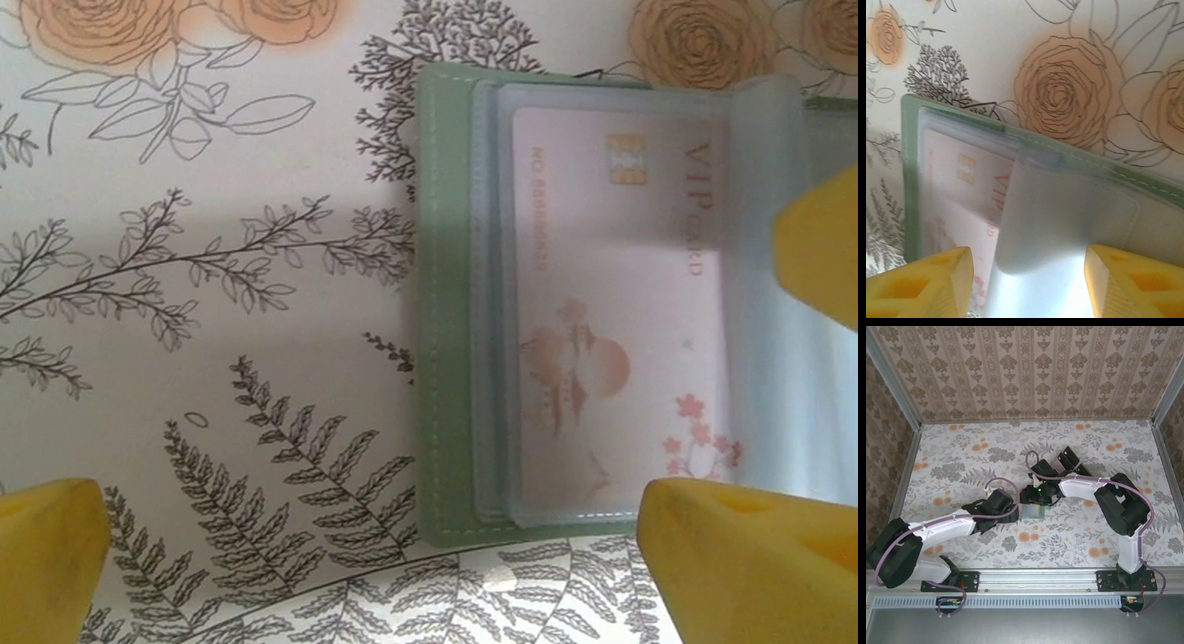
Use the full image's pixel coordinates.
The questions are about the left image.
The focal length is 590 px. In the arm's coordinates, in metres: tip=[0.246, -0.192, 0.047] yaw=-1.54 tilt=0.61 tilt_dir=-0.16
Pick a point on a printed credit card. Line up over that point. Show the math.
Printed credit card: at (605, 302)
Spot straight below the gripper: (374, 468)
Gap right in the picture: about 0.049 m
Gap up in the picture: about 0.035 m
Picture right, in the arm's axes = (cos(yaw), sin(yaw)) = (cos(-1.54), sin(-1.54)) = (0.031, -1.000)
Picture up, in the arm's axes = (-sin(yaw), cos(yaw)) = (1.000, 0.031)
Move = gap right * picture right + gap up * picture up = 0.049 * (0.031, -1.000) + 0.035 * (1.000, 0.031) = (0.037, -0.048) m
Target = tip + move = (0.246, -0.192) + (0.037, -0.048) = (0.283, -0.240) m
Distance to move = sqrt(0.037^2 + (-0.048)^2) = 0.061 m
Lined up already (within 0.02 m)? 0.061 >= 0.02, so no
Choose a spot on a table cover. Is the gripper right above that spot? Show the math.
Table cover: at (126, 379)
Spot straight below the gripper: (374, 468)
Gap right in the picture: about -0.053 m
Gap up in the picture: about 0.020 m
Picture right, in the arm's axes = (cos(yaw), sin(yaw)) = (cos(-1.54), sin(-1.54)) = (0.031, -1.000)
Picture up, in the arm's axes = (-sin(yaw), cos(yaw)) = (1.000, 0.031)
Move = gap right * picture right + gap up * picture up = -0.053 * (0.031, -1.000) + 0.020 * (1.000, 0.031) = (0.018, 0.054) m
Target = tip + move = (0.246, -0.192) + (0.018, 0.054) = (0.264, -0.138) m
Distance to move = sqrt(0.018^2 + 0.054^2) = 0.057 m
Lined up (within 0.02 m)? 0.057 >= 0.02, so no
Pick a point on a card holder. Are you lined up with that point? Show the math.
Card holder: at (445, 302)
Spot straight below the gripper: (374, 468)
Gap right in the picture: about 0.015 m
Gap up in the picture: about 0.036 m
Picture right, in the arm's axes = (cos(yaw), sin(yaw)) = (cos(-1.54), sin(-1.54)) = (0.031, -1.000)
Picture up, in the arm's axes = (-sin(yaw), cos(yaw)) = (1.000, 0.031)
Move = gap right * picture right + gap up * picture up = 0.015 * (0.031, -1.000) + 0.036 * (1.000, 0.031) = (0.036, -0.014) m
Target = tip + move = (0.246, -0.192) + (0.036, -0.014) = (0.282, -0.206) m
Distance to move = sqrt(0.036^2 + (-0.014)^2) = 0.039 m
Lined up (within 0.02 m)? 0.039 >= 0.02, so no
